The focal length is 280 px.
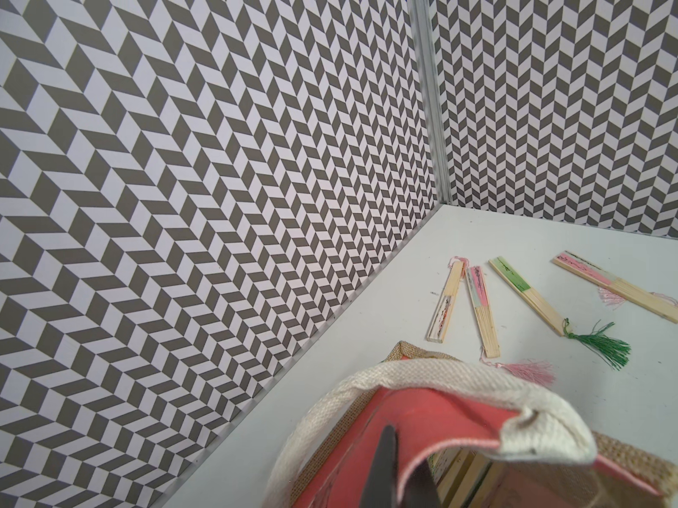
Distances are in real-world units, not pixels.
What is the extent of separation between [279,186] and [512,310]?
0.46 meters

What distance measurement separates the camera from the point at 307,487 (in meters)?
0.23

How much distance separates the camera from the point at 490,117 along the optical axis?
0.65m

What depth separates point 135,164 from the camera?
1.287ft

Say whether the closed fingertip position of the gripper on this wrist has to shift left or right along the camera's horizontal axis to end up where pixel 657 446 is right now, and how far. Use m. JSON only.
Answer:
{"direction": "right", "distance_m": 0.364}

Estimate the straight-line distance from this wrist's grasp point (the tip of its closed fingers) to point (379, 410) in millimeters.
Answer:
8

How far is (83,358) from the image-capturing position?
1.297ft

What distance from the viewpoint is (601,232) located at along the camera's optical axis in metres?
0.52

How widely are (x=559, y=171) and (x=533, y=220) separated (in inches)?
4.58

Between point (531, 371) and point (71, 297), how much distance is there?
609 millimetres

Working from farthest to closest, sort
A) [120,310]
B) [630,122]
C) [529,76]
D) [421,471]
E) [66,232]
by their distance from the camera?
[529,76], [630,122], [120,310], [66,232], [421,471]

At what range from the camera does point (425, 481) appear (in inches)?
2.36

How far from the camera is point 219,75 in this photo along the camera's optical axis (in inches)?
16.90

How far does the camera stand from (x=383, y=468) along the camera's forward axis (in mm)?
64

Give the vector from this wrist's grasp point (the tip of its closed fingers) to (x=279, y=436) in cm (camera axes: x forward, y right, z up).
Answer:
(38.2, -11.0, -22.7)

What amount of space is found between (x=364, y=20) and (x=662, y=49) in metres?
0.50

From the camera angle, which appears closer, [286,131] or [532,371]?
[532,371]

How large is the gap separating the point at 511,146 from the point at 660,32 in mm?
282

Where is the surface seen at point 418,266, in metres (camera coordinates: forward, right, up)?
(0.648, 0.193, -0.029)

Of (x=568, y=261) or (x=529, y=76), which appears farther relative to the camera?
(x=529, y=76)

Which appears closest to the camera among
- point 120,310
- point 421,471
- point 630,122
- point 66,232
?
point 421,471

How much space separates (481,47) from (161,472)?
95.2 cm

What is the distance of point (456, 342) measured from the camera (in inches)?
18.51

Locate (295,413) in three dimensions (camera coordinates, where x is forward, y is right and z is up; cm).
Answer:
(49.3, -7.2, -25.9)

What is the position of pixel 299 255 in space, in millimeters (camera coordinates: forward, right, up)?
(571, -69, -5)

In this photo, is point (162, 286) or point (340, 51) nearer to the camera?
point (162, 286)

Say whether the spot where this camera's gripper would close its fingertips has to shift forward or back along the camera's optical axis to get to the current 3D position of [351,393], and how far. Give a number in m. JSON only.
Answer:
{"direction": "forward", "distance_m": 0.036}
